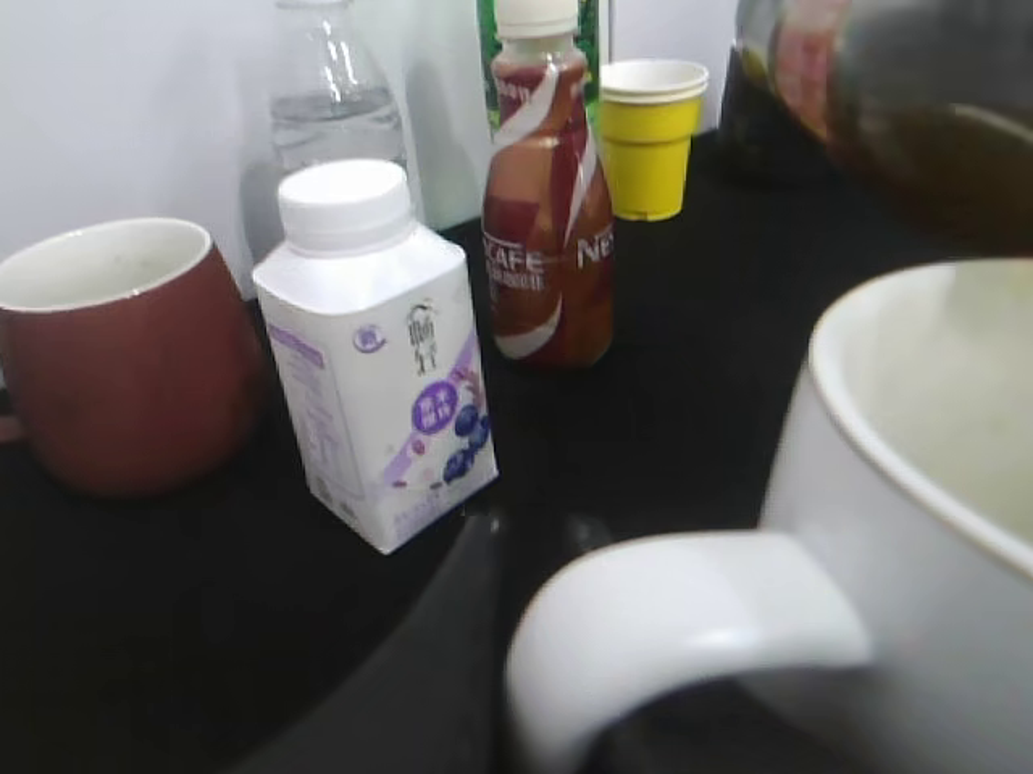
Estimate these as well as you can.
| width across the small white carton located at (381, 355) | 2.7 inches. |
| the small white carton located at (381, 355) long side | 4.9 inches. |
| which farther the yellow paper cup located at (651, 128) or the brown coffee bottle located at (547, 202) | The yellow paper cup. |
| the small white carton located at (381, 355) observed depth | 9.3 inches. |
